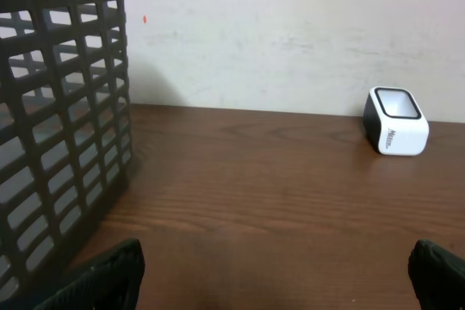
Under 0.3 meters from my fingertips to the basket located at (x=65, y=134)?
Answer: yes
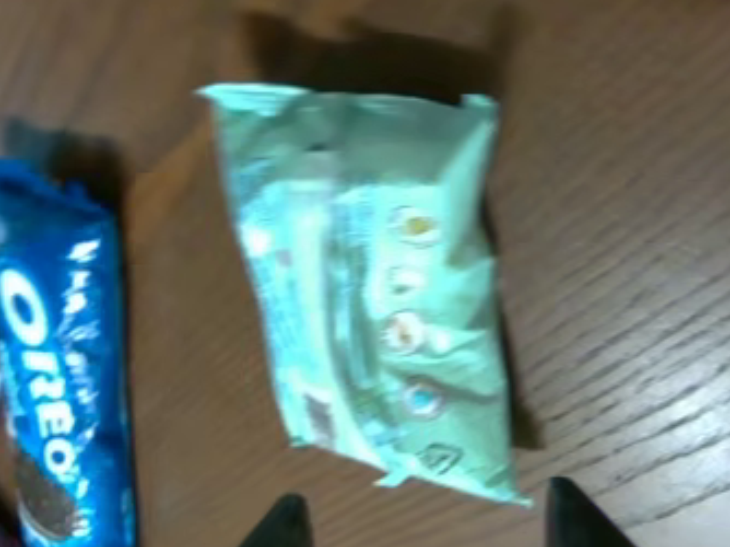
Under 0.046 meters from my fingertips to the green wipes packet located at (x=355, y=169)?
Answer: no
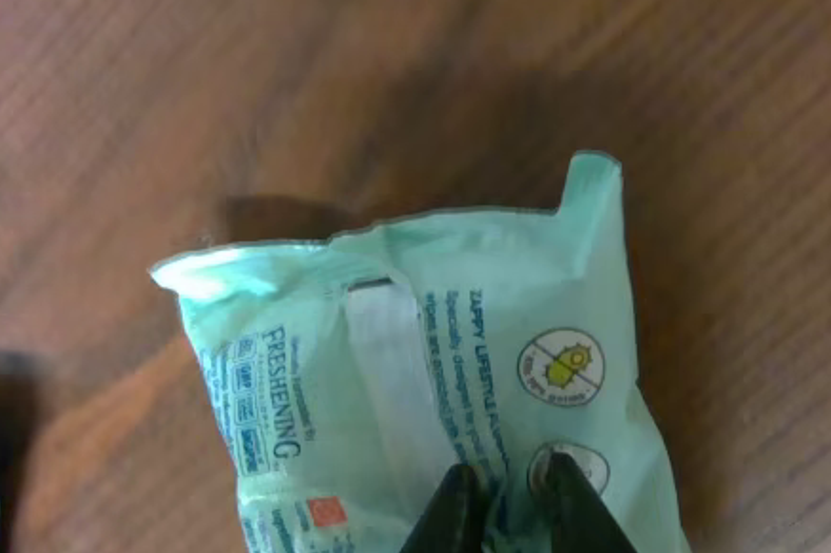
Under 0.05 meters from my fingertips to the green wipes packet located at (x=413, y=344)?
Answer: yes
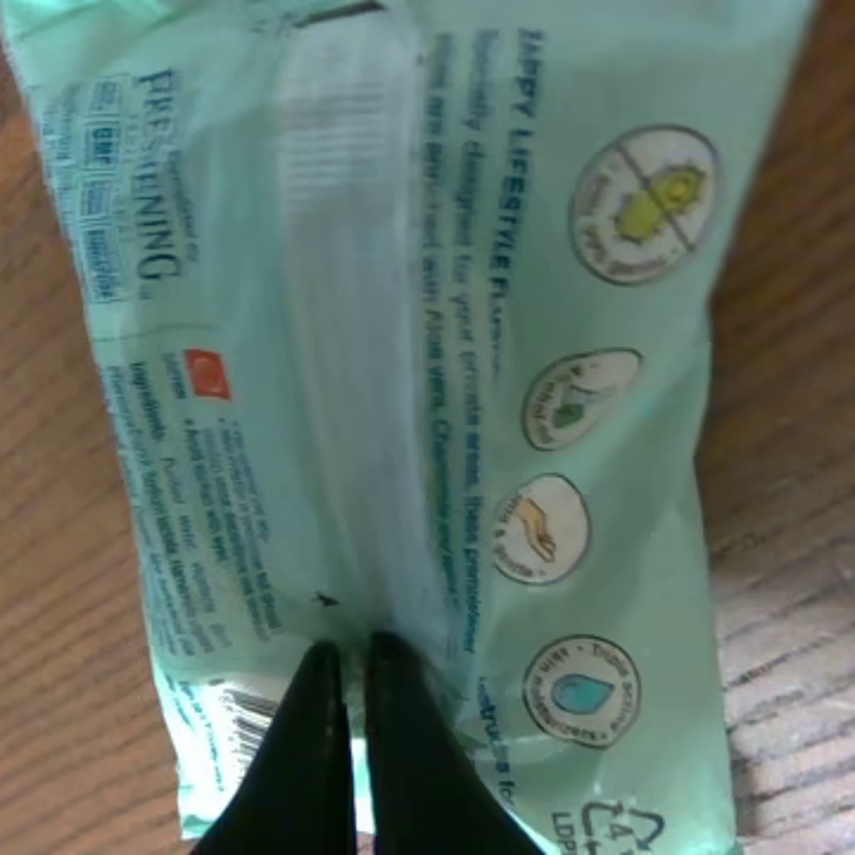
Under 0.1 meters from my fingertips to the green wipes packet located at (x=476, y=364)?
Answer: yes
